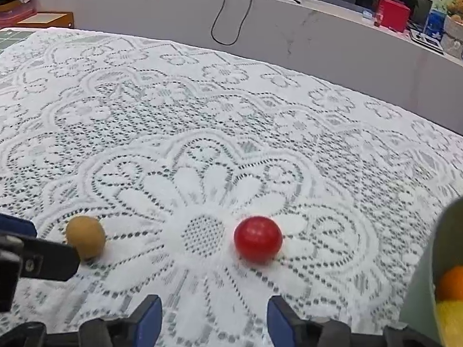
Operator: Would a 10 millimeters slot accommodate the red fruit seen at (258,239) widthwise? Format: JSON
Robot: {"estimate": false}
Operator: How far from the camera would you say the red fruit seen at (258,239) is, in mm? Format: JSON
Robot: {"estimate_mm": 217}
